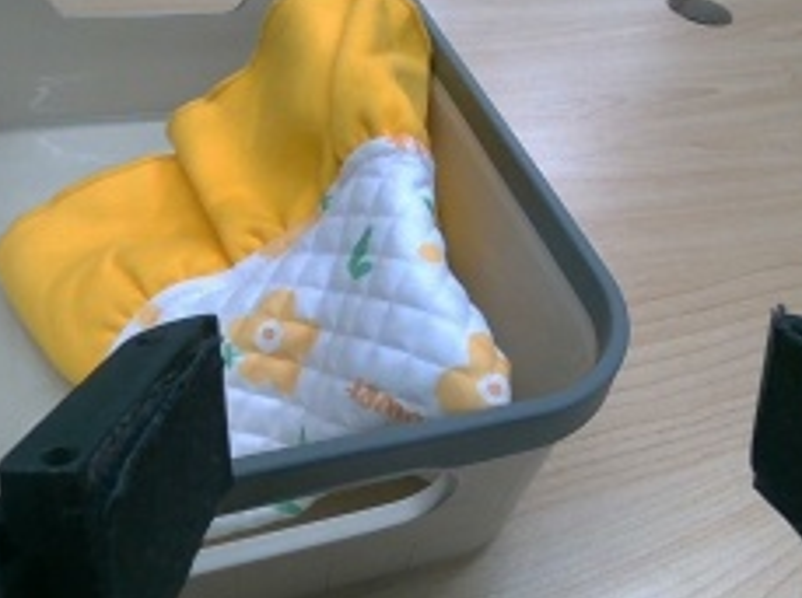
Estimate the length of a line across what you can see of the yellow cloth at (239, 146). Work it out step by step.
Physical size ~ 16.8 cm
Endpoints: (10, 302), (421, 23)
Size in pixels = sqrt((421 - 10)**2 + (302 - 23)**2) = 497 px
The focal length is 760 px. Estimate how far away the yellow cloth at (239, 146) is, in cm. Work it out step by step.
Depth = focal length * physical size / size in pixels = 760 * 16.8 / 497 = 25.7 cm
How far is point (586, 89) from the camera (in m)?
0.447
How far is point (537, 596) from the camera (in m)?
0.228
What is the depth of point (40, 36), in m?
0.320
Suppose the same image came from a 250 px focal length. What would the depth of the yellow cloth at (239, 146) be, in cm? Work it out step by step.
Depth = focal length * physical size / size in pixels = 250 * 16.8 / 497 = 8.5 cm
